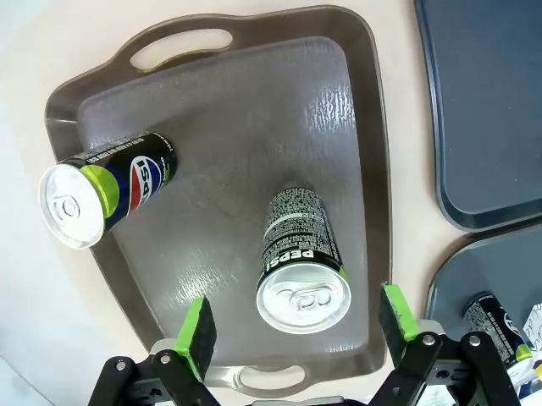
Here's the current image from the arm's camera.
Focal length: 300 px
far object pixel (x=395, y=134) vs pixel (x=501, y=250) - Pixel (x=501, y=250)
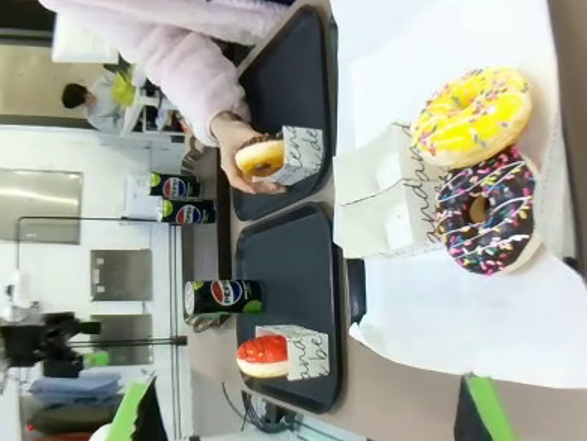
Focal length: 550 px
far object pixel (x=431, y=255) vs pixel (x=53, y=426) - Pixel (x=53, y=426)
